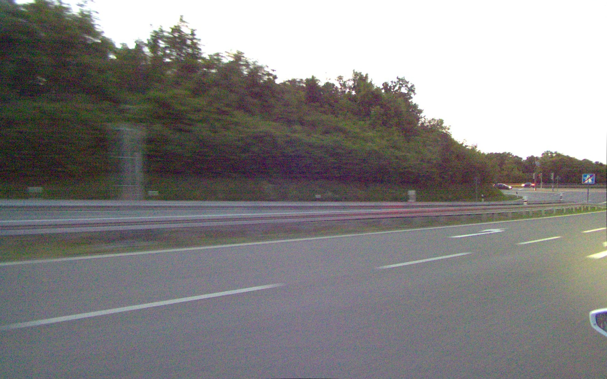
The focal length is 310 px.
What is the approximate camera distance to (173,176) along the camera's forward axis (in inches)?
861

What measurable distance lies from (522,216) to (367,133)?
2042 cm

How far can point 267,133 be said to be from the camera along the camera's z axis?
2585 centimetres

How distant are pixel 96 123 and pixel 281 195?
1334 cm

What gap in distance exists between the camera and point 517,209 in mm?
19625

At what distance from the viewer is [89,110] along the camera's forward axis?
2187cm

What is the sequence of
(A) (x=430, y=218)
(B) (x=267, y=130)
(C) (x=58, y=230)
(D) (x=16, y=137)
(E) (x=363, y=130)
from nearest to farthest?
(C) (x=58, y=230) < (A) (x=430, y=218) < (D) (x=16, y=137) < (B) (x=267, y=130) < (E) (x=363, y=130)

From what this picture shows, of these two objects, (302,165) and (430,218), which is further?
(302,165)

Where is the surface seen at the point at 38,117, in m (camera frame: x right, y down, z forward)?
(-15.62, -4.15, 18.16)

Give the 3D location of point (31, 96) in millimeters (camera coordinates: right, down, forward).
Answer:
(-20079, -6689, 22767)

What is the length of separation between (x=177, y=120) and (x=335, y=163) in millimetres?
14166

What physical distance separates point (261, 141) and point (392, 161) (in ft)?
49.9

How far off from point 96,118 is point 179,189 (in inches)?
277

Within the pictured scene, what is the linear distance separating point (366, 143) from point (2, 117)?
28116mm

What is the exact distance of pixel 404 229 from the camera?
12.8 m

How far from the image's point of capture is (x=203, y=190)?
2165 cm

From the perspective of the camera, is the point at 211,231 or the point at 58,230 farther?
the point at 211,231

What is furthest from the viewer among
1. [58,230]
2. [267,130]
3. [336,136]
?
[336,136]

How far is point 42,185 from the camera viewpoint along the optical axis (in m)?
17.8

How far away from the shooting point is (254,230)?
10.8 meters

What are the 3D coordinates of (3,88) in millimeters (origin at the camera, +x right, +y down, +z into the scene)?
(-17722, -5828, 18243)

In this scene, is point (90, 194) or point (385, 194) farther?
point (385, 194)

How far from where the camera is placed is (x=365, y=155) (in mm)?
31622
